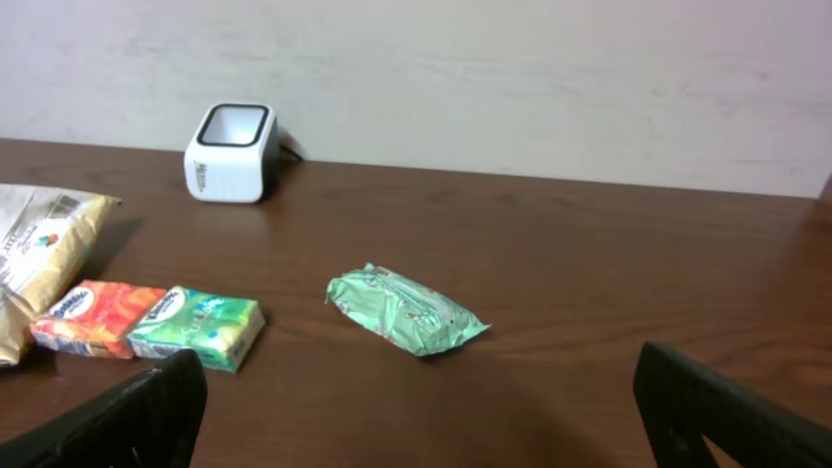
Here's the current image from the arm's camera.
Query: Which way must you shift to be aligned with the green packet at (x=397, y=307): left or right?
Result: left
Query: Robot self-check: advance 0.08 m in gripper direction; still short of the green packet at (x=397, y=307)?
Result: yes
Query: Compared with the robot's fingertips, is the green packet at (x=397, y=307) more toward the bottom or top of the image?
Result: top
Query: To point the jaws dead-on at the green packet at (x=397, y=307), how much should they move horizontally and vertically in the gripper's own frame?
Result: left: 0.012 m; down: 0.107 m
